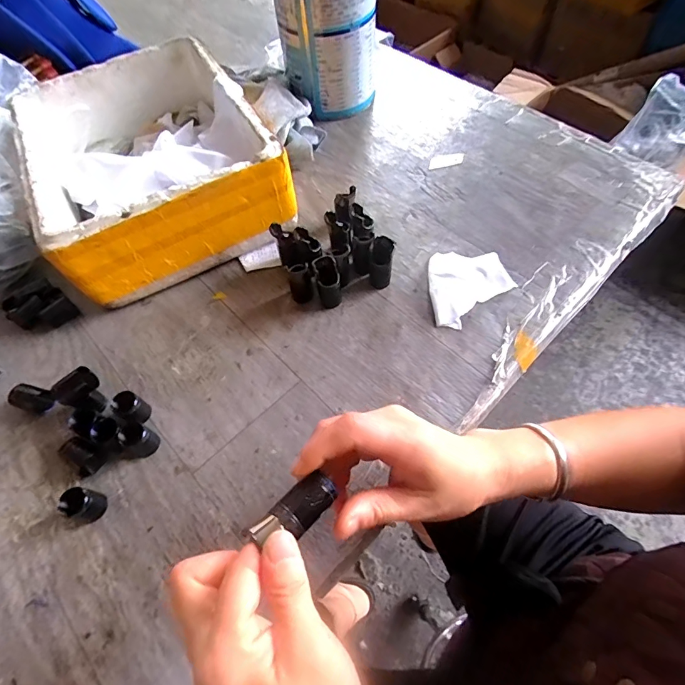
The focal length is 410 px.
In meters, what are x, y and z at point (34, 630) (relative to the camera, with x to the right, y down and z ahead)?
(-0.221, 0.206, 0.296)

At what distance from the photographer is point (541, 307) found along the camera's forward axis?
408 mm

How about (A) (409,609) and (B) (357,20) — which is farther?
(A) (409,609)

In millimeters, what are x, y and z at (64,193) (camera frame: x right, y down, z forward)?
(-297, -159, 441)

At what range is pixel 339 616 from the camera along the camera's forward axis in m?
0.686

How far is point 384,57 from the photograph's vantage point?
709 mm

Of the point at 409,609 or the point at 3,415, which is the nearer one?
the point at 3,415

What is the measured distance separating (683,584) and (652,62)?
1.701 meters

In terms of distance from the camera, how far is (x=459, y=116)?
0.565m

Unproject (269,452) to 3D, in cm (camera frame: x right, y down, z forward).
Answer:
(-6.2, 9.3, 35.1)

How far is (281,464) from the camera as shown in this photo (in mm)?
344

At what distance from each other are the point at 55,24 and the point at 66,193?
0.932 ft

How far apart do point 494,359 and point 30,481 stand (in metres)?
0.419

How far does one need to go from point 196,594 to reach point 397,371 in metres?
0.238

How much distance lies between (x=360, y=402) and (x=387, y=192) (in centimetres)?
27.5

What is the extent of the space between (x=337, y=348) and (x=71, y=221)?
315 millimetres

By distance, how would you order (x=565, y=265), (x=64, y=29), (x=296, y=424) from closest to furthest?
(x=296, y=424) < (x=565, y=265) < (x=64, y=29)

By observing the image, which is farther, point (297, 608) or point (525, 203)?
point (525, 203)

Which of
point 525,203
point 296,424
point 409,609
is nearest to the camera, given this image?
point 296,424

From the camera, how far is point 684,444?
304 millimetres

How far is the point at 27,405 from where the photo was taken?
1.215ft

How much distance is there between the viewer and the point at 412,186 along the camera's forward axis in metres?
0.506

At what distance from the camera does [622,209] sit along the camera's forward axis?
1.529ft
